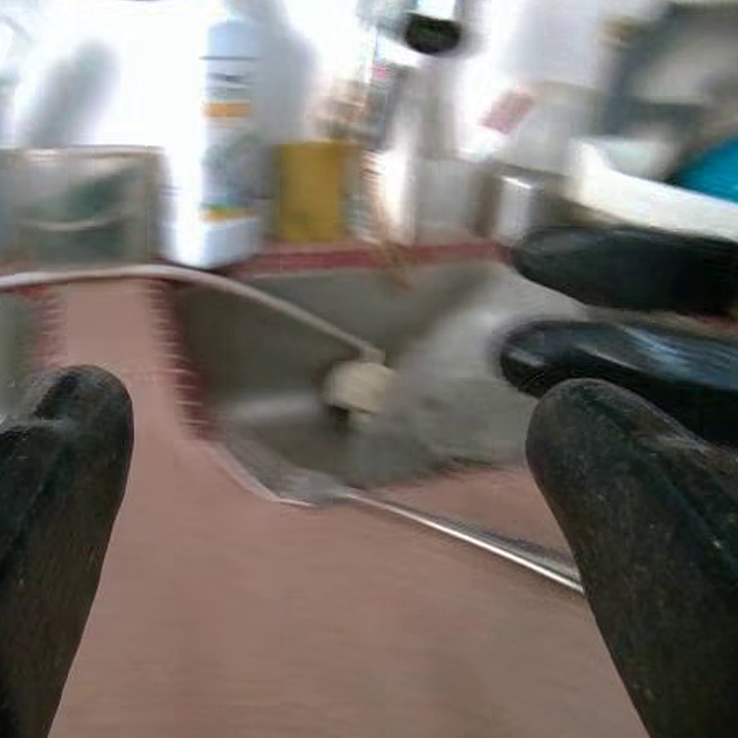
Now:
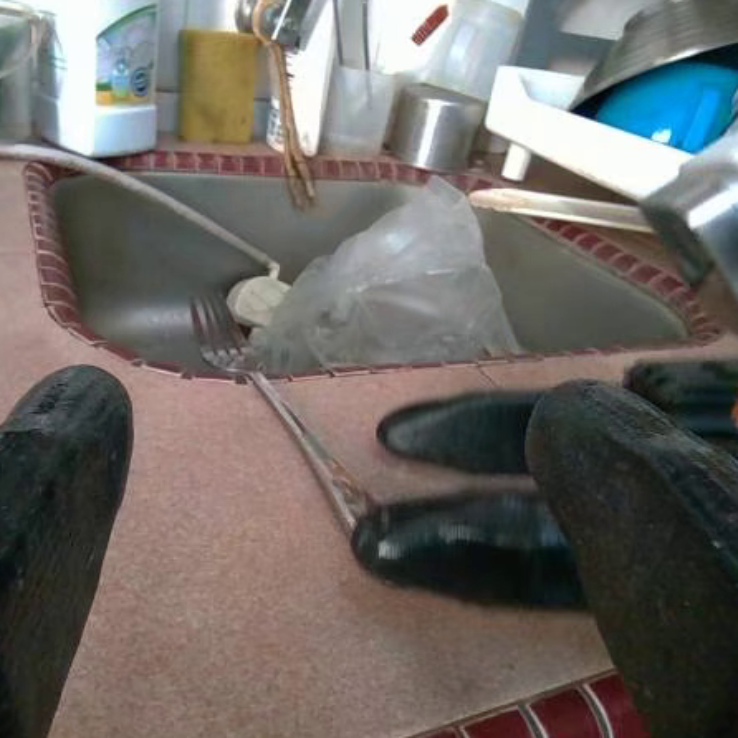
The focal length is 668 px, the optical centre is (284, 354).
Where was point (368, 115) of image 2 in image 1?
[454, 199]
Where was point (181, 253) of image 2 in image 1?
[285, 346]
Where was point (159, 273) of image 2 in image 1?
[266, 366]
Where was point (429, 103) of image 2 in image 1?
[510, 182]
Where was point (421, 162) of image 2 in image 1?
[505, 237]
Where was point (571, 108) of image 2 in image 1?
[664, 177]
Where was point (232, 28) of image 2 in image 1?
[324, 140]
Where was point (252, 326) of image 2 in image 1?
[356, 410]
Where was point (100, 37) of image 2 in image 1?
[205, 164]
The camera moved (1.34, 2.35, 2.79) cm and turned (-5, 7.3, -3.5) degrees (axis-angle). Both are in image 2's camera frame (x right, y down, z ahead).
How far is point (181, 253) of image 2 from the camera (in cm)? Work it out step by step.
Match in image 1: (285, 346)
Lens distortion: small
Corrected for the turn = (285, 346) rotated by (5, -7.3, 3.5) degrees = (202, 285)
Disparity in y = 285 - 253 = 32 px
Pixels from centre = 285 - 354 = -69 px
Depth = (focal length × move down - pixels from centre × move ahead) / disparity = (668 × 2.35 - (-69) × 2.79) / 32 = (1569.8 - (-192.51)) / 32 = 1762.31 / 32 = 55.1 cm
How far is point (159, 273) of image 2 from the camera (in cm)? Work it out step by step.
Match in image 1: (266, 366)
Lens distortion: small
Corrected for the turn = (266, 366) rotated by (5, -7.3, 3.5) degrees = (181, 304)
Disparity in y = 304 - 273 = 31 px
Pixels from centre = 304 - 354 = -50 px
Depth = (focal length × move down - pixels from centre × move ahead) / disparity = (668 × 2.35 - (-50) × 2.79) / 31 = (1569.8 - (-139.5)) / 31 = 1709.3 / 31 = 55.1 cm
